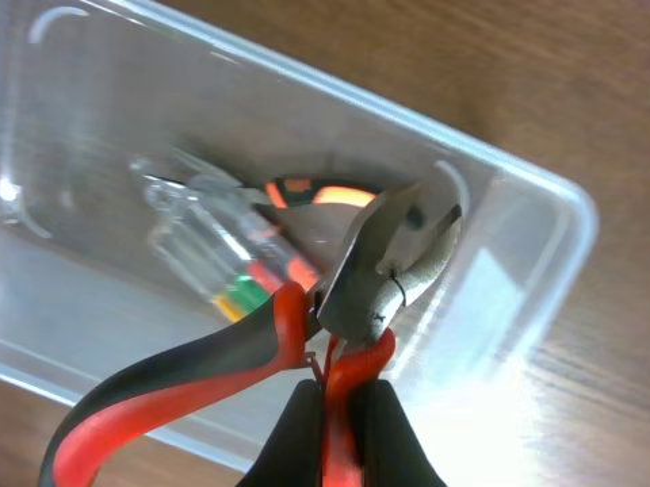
Prompt: Say the depth of the spot at column 616, row 425. Give it in cm. Roughly is fine.
Response: 30 cm

Prompt: Distance of the spot at column 436, row 38 from the lens (cm)? Roughly is fine.
Response: 24 cm

Prompt: Quick one: depth of the spot at column 110, row 100 (cm)? Roughly is fine.
Response: 27 cm

Prompt: Hey, which is nearer the camera, the spot at column 362, row 98 or the spot at column 182, row 292?
Response: The spot at column 362, row 98

